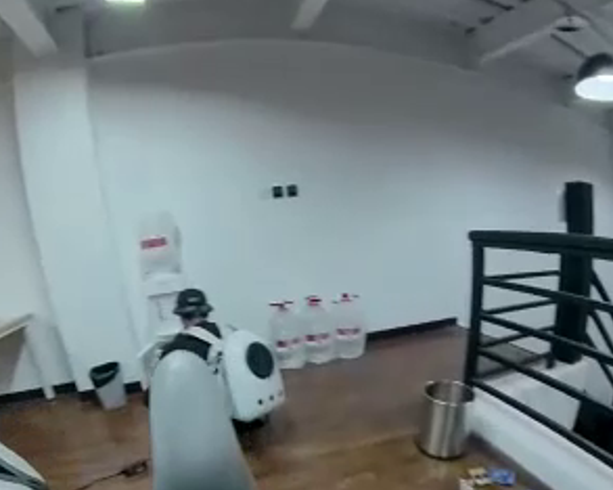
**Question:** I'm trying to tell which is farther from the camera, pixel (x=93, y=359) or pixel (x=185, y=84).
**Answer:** pixel (x=185, y=84)

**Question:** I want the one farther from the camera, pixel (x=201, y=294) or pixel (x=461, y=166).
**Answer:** pixel (x=461, y=166)

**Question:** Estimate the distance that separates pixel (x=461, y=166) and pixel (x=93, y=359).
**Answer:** 3.73 m

